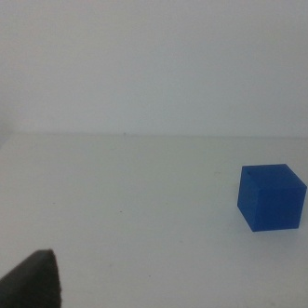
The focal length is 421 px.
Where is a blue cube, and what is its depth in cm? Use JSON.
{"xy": [272, 196], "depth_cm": 42.2}
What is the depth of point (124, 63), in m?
0.615
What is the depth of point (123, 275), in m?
0.380
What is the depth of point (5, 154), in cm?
60.0
